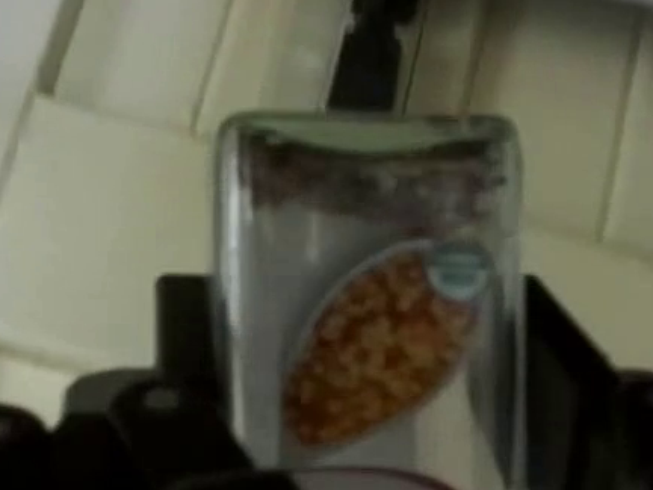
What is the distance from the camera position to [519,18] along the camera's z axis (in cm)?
48.8

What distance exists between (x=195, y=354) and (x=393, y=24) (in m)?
0.35

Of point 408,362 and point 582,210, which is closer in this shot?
point 408,362

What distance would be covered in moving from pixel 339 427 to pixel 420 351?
1.4 cm

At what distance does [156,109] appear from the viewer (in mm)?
456

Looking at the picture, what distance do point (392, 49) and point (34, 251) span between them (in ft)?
0.55

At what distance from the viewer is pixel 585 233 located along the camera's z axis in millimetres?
459

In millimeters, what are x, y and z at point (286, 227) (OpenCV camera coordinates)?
(-5, -2, 142)

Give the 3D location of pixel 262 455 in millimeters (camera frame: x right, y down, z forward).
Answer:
(-8, 26, 140)

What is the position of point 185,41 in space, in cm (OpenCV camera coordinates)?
(-6.0, -8.7, 46.7)

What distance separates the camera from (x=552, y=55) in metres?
0.48

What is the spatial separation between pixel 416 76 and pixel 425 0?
0.111ft

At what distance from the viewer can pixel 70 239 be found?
426mm

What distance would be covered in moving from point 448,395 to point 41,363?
0.30 meters

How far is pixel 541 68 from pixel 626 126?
0.04 meters

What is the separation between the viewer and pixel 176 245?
43.1 cm

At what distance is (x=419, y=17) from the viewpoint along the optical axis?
0.48m

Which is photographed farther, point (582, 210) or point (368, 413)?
point (582, 210)

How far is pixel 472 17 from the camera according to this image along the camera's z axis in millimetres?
486

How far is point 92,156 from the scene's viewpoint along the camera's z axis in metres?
0.44
